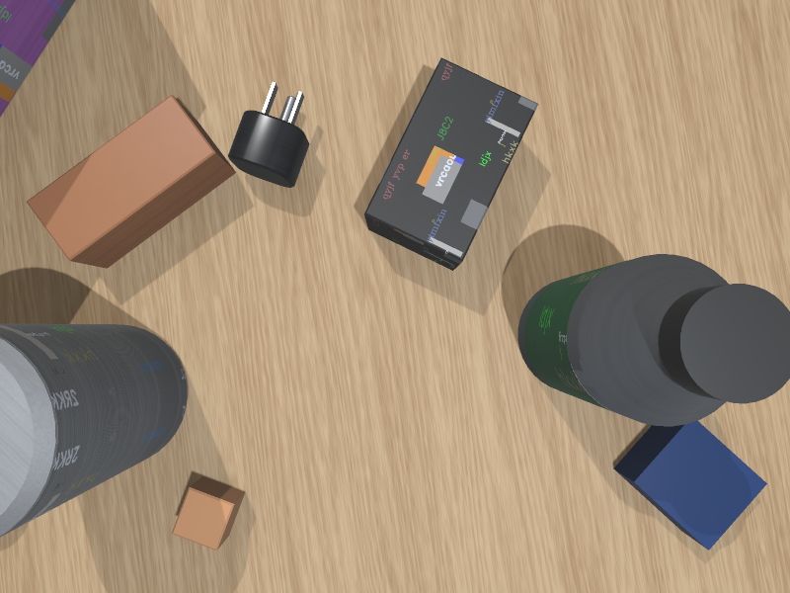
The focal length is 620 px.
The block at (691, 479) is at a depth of 27 centimetres.
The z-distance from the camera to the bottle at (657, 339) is 17 centimetres.
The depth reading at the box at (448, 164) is 26 centimetres.
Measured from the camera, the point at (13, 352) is 18 centimetres away.
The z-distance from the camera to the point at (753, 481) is 27 centimetres.
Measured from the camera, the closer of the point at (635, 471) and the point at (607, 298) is the point at (607, 298).
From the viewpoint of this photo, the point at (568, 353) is 21 centimetres away.
